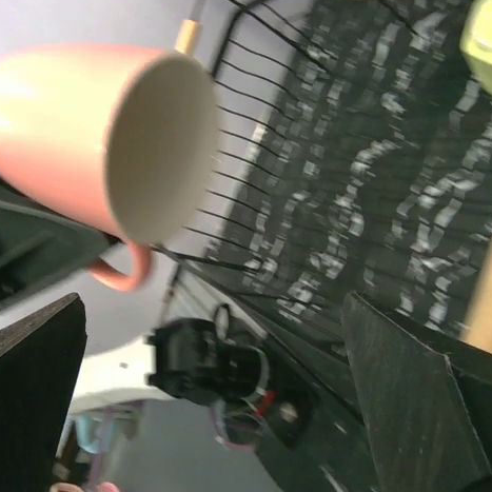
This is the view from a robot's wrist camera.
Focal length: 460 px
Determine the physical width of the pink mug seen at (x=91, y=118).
approx. 0.10 m
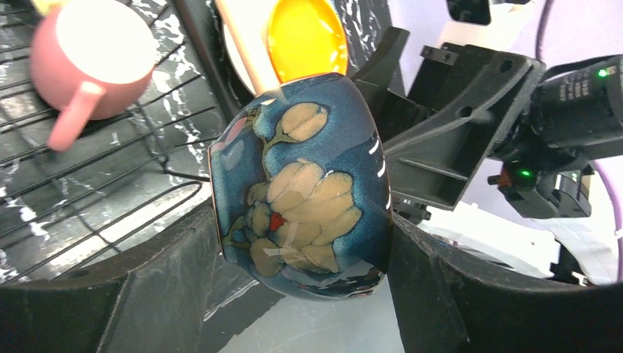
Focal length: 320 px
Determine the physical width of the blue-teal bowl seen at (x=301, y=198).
approx. 0.07 m
